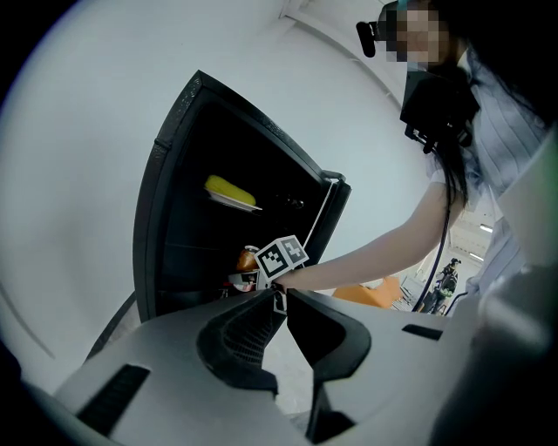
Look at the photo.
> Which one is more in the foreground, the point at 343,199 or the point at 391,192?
point at 343,199
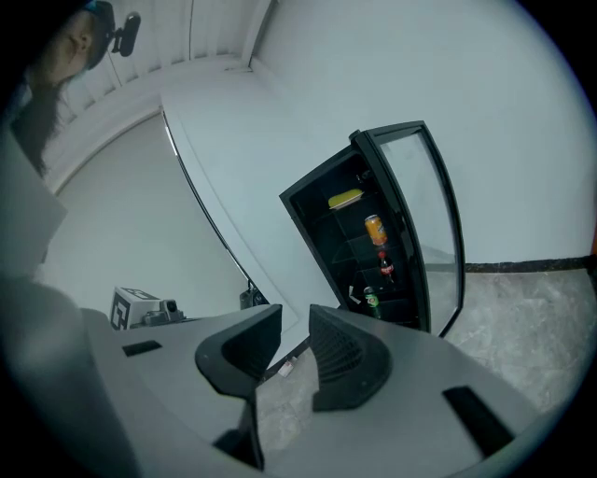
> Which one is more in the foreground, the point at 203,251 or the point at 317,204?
point at 317,204
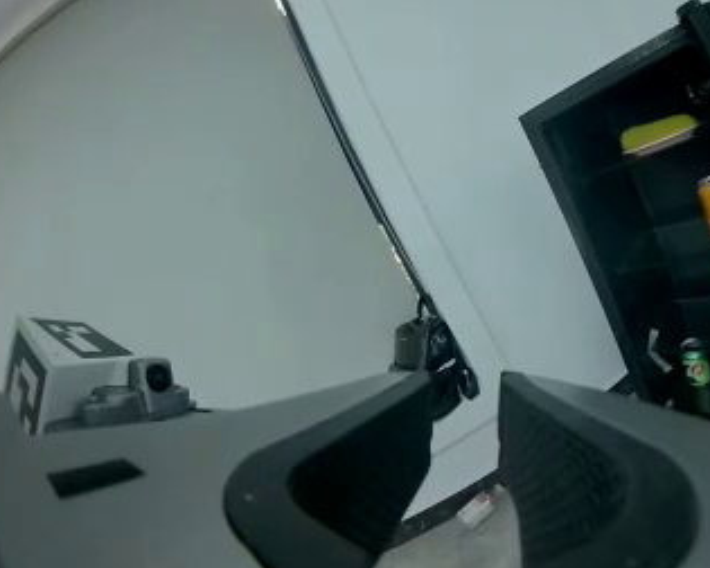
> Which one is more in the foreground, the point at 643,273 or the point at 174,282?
point at 643,273
